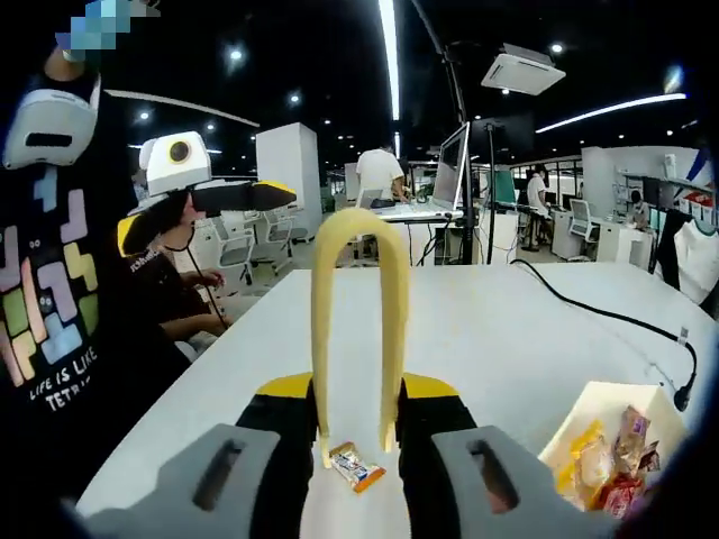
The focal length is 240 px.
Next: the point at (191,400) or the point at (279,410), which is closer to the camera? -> the point at (279,410)
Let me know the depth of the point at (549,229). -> 3.243 m
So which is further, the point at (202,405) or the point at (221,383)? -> the point at (221,383)
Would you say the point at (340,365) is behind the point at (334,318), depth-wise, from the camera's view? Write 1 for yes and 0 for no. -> 0
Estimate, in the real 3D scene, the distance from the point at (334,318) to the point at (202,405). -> 0.218 m
